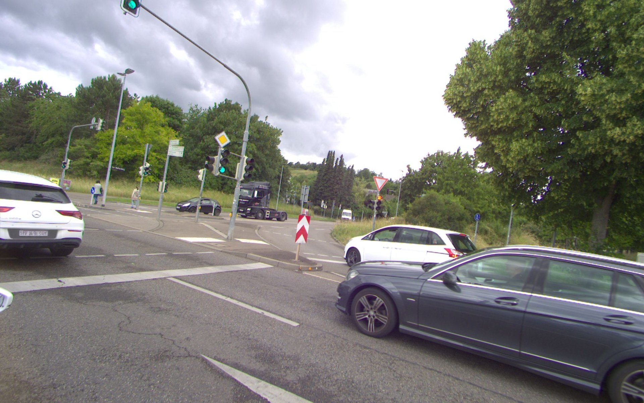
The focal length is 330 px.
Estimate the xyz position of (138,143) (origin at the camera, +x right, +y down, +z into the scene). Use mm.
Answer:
(-26064, -9144, 46700)

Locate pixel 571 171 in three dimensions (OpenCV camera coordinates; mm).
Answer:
(7141, -1092, 9540)

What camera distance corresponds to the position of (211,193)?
165ft

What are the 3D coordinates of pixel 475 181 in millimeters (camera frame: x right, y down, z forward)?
(15306, -2788, 33398)

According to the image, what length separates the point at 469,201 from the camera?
31.9 metres

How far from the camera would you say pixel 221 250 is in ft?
32.0

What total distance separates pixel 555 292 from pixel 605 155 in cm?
742

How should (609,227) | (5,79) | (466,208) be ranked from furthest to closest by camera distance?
(5,79), (466,208), (609,227)

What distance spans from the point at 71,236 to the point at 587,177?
13.2m

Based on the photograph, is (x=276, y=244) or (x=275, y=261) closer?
(x=275, y=261)

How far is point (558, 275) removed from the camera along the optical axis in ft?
11.5

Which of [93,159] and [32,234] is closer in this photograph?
[32,234]

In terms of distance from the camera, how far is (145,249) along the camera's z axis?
834cm

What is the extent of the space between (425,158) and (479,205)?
16.8 m

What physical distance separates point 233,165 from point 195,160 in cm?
636

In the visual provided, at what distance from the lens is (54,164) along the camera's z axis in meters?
52.4

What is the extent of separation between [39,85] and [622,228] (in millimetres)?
75606

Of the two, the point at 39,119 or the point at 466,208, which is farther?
the point at 39,119

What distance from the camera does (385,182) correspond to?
17885 millimetres

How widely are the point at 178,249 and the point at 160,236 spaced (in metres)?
2.36

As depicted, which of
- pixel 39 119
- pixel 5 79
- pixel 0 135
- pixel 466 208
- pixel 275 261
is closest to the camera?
pixel 275 261

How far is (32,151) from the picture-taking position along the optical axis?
55139 mm

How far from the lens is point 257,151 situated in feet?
193
